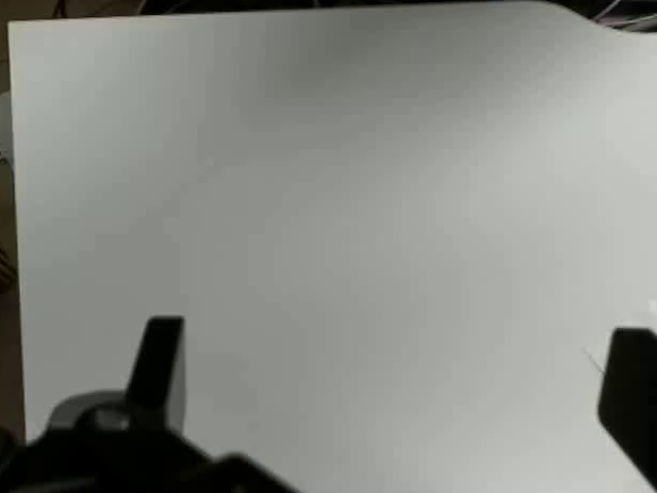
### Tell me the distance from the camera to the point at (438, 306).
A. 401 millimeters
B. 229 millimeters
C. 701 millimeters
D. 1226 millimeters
C. 701 millimeters

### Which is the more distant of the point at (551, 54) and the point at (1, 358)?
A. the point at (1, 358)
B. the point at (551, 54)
A. the point at (1, 358)

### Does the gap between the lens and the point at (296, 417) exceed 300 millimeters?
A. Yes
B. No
A. Yes

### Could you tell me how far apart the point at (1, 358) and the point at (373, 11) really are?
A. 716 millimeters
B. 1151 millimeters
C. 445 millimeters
B. 1151 millimeters

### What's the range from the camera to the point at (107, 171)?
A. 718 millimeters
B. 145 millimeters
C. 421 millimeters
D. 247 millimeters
A. 718 millimeters

